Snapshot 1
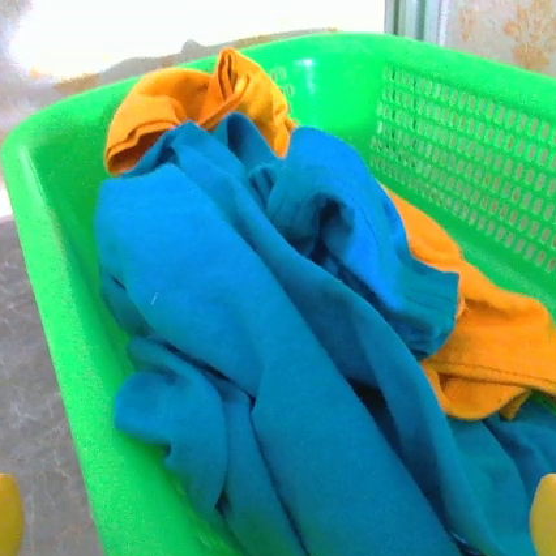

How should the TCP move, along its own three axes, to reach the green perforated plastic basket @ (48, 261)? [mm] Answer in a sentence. Head 83 mm to the left, 7 mm up and 105 mm forward.
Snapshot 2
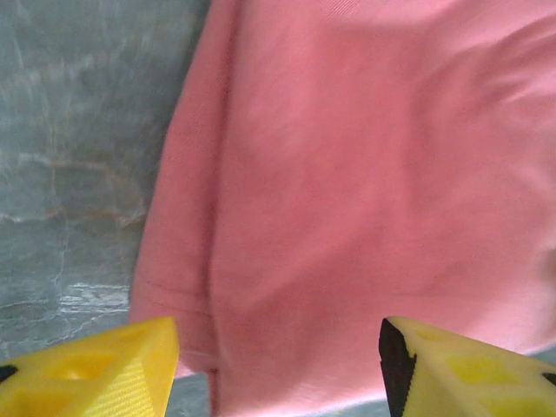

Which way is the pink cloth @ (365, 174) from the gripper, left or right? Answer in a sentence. I'm going with right.
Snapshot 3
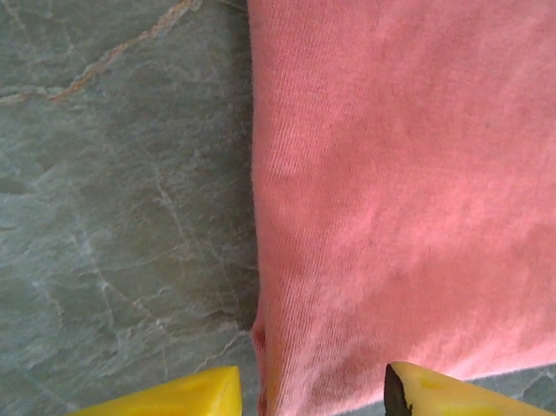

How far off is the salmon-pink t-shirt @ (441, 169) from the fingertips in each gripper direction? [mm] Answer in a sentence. 35 mm to the right, 43 mm up and 35 mm forward to get there.
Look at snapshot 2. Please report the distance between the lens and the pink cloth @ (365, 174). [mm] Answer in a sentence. It's roughly 140 mm from the lens.
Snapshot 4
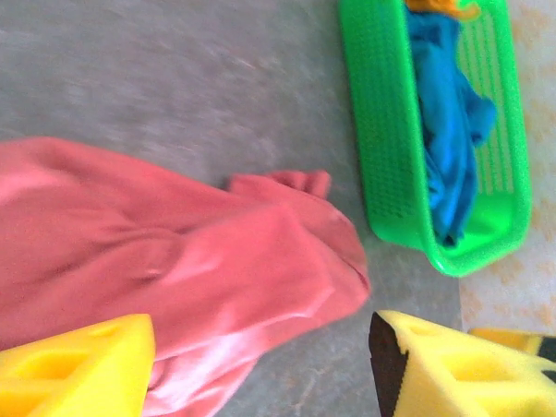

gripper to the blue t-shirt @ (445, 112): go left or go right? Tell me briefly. Right for the blue t-shirt @ (445, 112).
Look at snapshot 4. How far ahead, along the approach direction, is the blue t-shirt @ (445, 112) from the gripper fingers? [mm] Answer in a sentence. That'd be 281 mm.
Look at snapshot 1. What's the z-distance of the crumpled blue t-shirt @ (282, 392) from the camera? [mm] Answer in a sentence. That's 123 mm.
